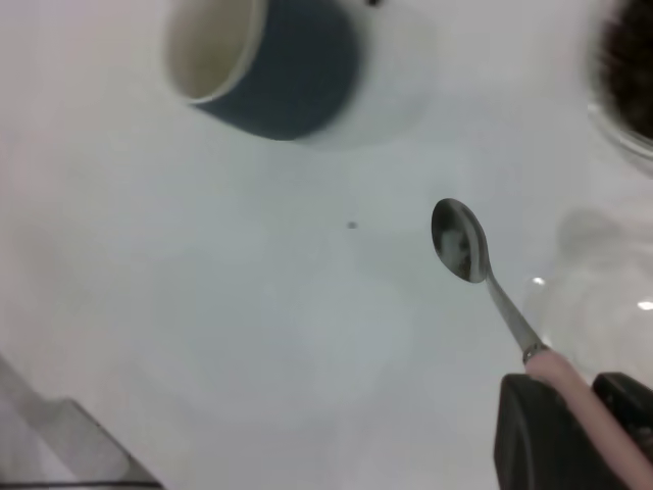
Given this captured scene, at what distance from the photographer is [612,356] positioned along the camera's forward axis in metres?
0.283

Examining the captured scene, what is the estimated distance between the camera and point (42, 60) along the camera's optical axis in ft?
2.075

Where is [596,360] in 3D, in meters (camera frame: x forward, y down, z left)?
(0.287, 0.051, -0.126)

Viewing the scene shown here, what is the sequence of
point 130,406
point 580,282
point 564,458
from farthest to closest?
point 130,406 > point 580,282 > point 564,458

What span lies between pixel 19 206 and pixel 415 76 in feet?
1.552

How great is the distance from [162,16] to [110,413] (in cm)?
33.4

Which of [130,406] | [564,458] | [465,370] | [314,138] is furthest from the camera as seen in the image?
[130,406]

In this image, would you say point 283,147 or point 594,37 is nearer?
point 594,37

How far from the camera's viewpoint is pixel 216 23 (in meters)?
0.348

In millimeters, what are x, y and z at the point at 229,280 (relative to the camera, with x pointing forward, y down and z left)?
(445, 21, 66)

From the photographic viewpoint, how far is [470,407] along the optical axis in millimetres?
324

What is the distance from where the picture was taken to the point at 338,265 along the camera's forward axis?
1.258 ft

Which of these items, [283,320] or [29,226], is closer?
[283,320]

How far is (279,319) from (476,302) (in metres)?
0.141

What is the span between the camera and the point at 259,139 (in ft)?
1.417

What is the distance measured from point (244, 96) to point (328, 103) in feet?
0.201

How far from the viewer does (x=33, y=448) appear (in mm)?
617

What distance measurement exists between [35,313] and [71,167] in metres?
0.153

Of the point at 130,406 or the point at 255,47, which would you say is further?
the point at 130,406

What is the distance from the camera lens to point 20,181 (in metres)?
0.651

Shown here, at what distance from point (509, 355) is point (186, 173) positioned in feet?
0.931

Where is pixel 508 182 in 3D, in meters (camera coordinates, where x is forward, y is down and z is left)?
(0.317, -0.035, -0.095)

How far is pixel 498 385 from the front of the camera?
0.315m
